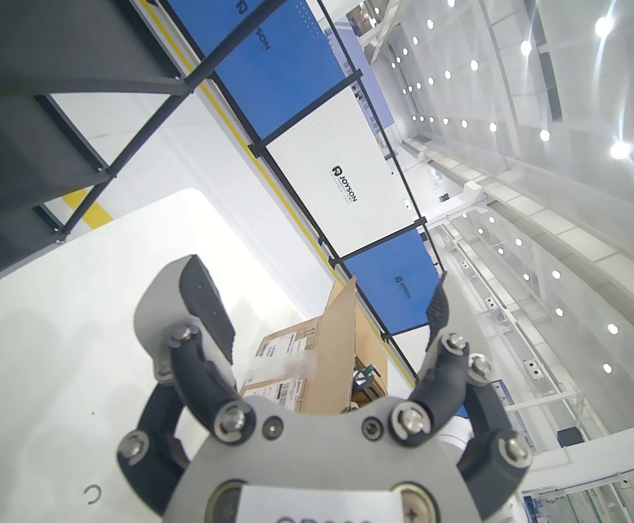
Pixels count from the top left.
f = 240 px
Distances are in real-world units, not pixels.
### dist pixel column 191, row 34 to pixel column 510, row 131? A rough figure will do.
5.3 meters

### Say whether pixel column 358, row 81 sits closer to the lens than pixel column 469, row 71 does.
Yep

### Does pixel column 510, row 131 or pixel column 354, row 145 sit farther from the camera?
Pixel column 510, row 131

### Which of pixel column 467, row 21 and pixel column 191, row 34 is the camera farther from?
Pixel column 467, row 21

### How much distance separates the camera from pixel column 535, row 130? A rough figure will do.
3.8 meters

